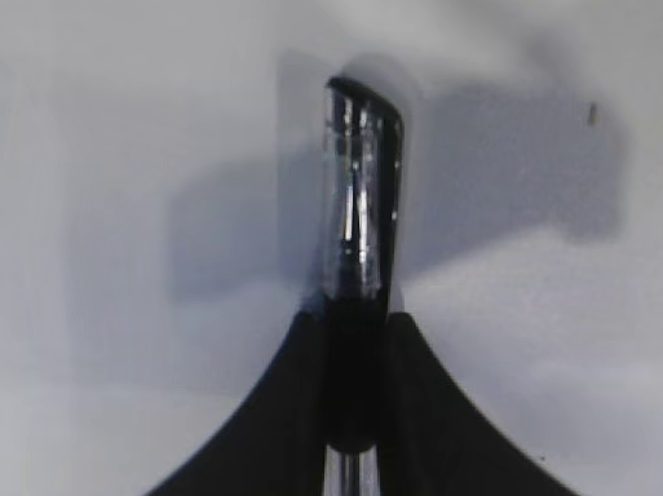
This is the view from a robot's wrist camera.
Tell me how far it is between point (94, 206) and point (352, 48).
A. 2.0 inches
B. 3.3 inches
A
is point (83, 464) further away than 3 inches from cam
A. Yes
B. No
A
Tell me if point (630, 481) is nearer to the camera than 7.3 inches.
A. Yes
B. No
A
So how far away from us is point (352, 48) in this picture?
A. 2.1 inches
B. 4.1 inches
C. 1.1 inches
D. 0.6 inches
B
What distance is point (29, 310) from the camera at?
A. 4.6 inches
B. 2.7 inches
A
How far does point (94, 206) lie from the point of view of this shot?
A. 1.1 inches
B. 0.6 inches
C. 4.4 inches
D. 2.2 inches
C
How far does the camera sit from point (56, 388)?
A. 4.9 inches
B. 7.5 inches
A
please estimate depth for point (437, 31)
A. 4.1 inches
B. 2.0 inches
A
